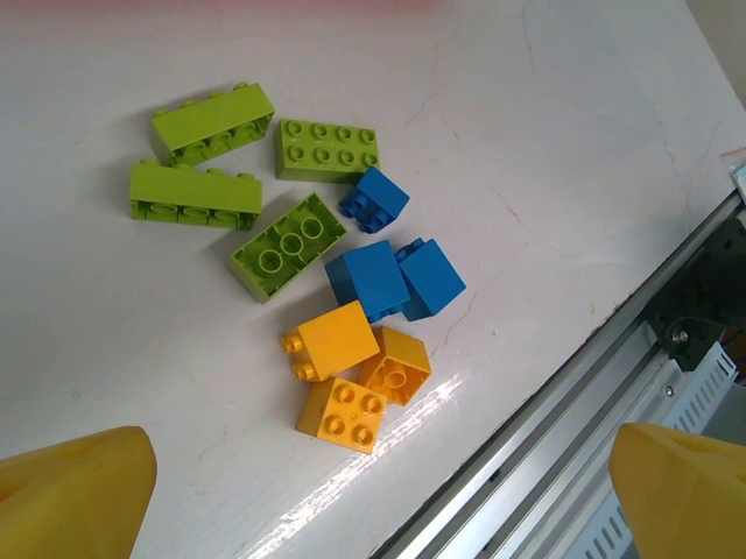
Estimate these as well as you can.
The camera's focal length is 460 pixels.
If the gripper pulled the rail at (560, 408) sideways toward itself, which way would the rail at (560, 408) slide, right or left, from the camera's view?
left
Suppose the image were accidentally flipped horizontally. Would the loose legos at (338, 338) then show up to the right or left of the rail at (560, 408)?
right
